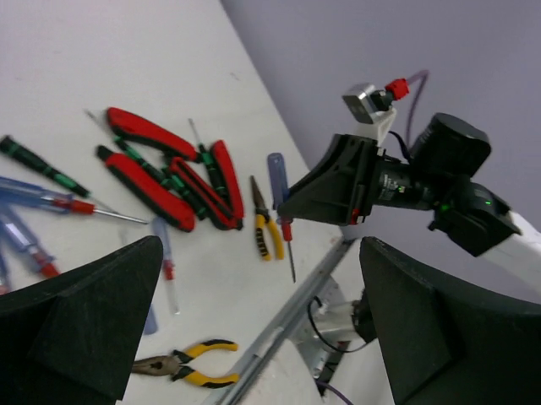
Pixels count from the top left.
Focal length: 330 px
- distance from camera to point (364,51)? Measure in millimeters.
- 708 mm
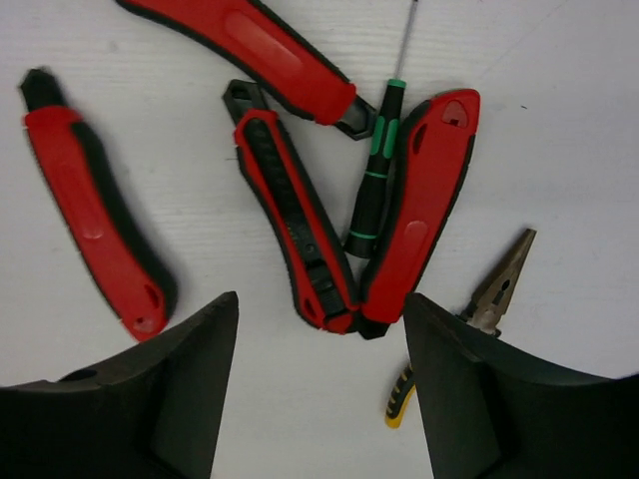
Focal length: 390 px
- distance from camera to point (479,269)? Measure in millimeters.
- 249 mm
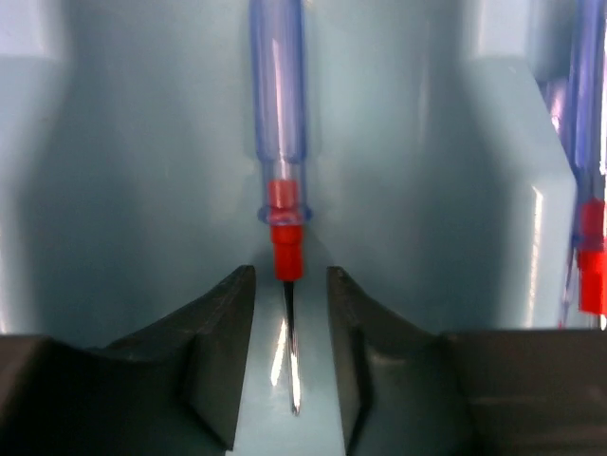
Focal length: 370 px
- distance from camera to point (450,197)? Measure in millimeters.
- 110 mm
